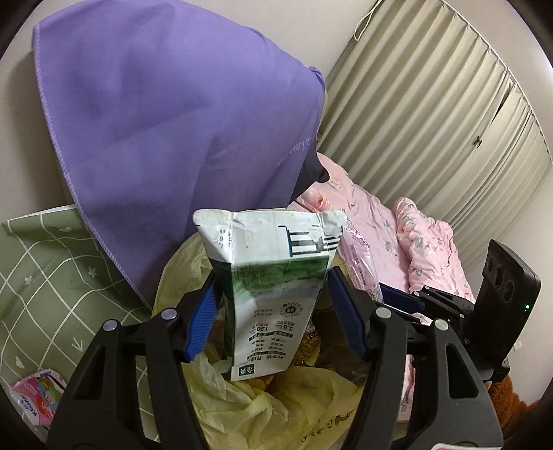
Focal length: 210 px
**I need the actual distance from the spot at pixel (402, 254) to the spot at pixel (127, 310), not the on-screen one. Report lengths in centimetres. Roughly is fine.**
approx. 127 centimetres

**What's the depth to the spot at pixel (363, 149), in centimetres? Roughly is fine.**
approx. 160 centimetres

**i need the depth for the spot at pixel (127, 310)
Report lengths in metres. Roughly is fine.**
approx. 0.18 metres

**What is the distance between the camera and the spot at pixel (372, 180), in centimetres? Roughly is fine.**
approx. 169 centimetres

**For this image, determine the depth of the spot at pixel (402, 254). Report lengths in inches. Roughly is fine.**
approx. 42 inches

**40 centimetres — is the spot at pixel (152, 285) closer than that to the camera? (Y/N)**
Y

